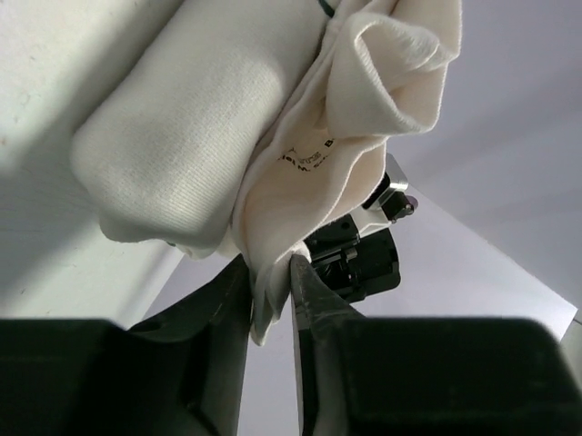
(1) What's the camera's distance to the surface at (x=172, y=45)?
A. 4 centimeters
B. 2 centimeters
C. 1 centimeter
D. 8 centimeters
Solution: D
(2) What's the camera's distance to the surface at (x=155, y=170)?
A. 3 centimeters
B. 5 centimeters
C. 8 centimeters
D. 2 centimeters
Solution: C
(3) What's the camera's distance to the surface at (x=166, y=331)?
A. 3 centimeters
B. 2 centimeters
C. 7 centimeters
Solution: C
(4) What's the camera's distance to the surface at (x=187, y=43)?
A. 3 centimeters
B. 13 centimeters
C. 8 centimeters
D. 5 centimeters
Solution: C
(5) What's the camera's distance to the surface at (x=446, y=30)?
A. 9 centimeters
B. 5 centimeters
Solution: A
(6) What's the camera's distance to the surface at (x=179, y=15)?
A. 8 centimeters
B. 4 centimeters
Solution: A
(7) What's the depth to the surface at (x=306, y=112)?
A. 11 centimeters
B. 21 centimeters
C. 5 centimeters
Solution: A
